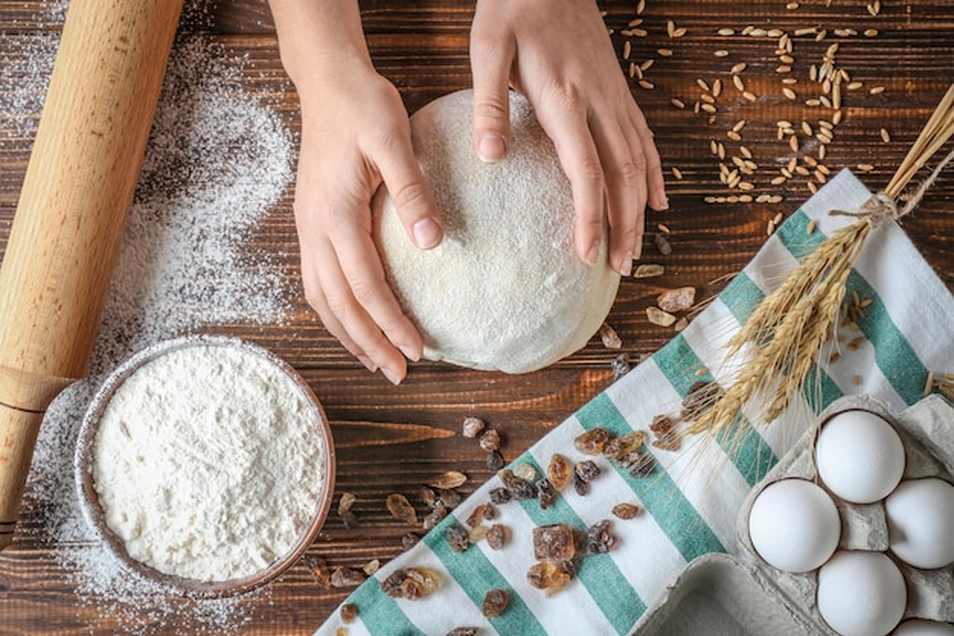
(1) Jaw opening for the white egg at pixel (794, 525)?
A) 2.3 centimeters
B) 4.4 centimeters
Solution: B
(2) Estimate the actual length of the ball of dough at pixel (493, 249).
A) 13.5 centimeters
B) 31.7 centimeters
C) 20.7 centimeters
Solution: A
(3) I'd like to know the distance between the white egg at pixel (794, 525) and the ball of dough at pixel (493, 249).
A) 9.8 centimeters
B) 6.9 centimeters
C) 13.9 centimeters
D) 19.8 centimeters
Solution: D
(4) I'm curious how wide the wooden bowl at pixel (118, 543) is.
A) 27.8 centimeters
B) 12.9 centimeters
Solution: B
